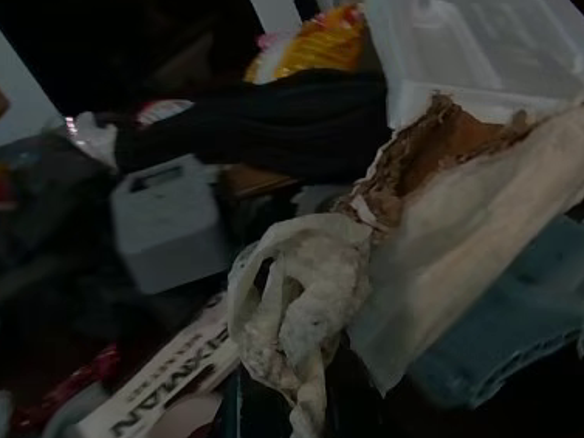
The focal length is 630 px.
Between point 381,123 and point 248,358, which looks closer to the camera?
point 248,358

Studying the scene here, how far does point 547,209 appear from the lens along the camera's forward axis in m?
0.11

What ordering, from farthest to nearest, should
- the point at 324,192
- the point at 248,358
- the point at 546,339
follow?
the point at 324,192 > the point at 546,339 > the point at 248,358

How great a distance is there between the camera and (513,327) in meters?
0.20

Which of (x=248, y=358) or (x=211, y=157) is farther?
(x=211, y=157)

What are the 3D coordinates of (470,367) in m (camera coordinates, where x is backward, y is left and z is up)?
(-0.193, -0.054, -0.046)

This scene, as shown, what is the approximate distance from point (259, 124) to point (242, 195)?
4.0 centimetres

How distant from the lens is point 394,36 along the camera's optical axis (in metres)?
0.31

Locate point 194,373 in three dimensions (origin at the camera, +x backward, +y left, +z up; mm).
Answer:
(-285, 45, -72)

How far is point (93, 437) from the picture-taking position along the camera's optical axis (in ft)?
0.90

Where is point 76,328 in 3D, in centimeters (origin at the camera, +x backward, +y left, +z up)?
(-32.3, 11.5, -5.9)

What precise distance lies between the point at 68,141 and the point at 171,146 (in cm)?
7.1

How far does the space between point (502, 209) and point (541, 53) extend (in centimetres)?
22.3

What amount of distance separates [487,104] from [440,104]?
153mm

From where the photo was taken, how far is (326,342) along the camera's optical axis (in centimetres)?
8.5

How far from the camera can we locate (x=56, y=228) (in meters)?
0.30

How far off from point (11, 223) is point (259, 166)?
134 millimetres

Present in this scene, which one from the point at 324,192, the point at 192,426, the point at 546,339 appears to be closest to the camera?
the point at 546,339

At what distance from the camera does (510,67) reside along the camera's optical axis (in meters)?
0.28

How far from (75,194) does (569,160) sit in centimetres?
25.2

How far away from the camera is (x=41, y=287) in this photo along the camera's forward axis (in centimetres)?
30.3

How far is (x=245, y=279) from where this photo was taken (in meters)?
0.09
